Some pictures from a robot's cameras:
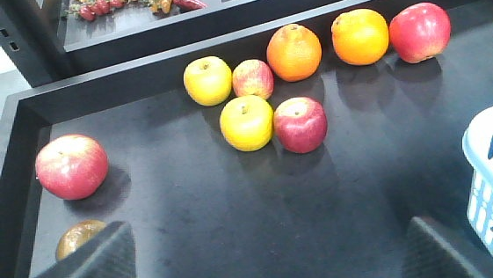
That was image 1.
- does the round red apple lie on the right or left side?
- Left.
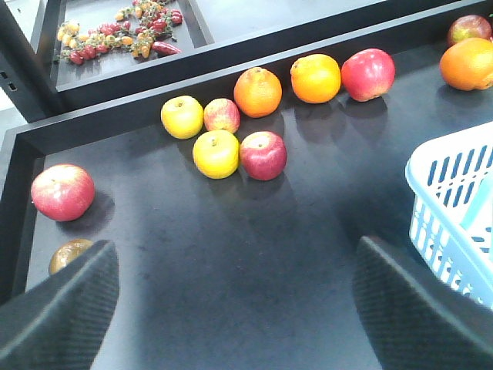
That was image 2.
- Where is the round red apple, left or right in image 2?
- Left.
